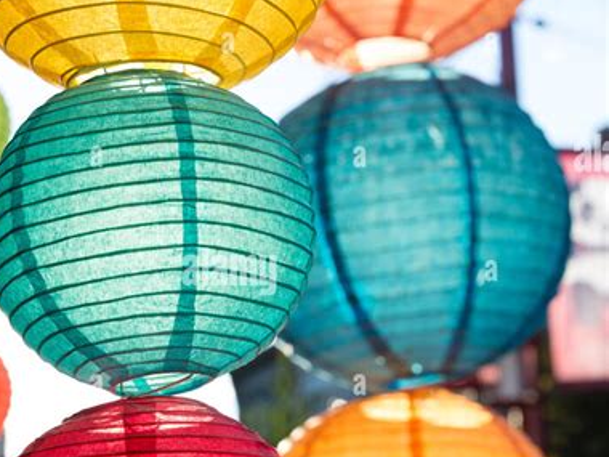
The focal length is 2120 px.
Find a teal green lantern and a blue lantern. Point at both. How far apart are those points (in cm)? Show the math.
Teal green lantern: pixel (148, 231), depth ~ 156.0 cm
Blue lantern: pixel (425, 225), depth ~ 188.5 cm
Offset in the image plane ~ 23.5 cm
Depth offset = 188.5 - 156.0 = 32.5 cm
Straight-line distance = sqrt(offset in the image plane**2 + depth offset**2) = sqrt(23.5**2 + 32.5**2) = 40.1 cm
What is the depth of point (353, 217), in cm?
190.4
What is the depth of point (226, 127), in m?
1.595
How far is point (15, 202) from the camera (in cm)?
160.8
